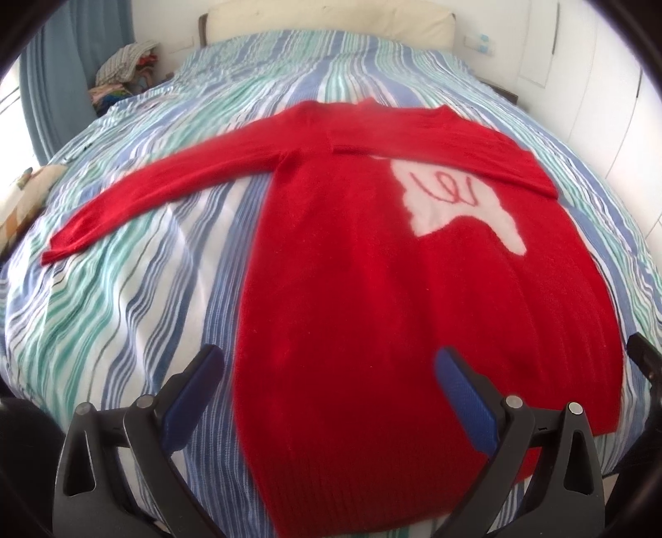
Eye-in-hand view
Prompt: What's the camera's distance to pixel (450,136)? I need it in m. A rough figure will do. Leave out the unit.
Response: 0.29

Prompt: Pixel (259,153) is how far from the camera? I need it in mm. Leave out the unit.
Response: 240

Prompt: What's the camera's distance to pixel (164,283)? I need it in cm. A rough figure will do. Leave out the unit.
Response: 15

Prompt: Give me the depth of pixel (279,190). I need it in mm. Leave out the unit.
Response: 206

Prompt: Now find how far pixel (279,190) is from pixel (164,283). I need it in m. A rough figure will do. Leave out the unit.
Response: 0.12

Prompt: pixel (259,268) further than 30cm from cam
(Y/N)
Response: N

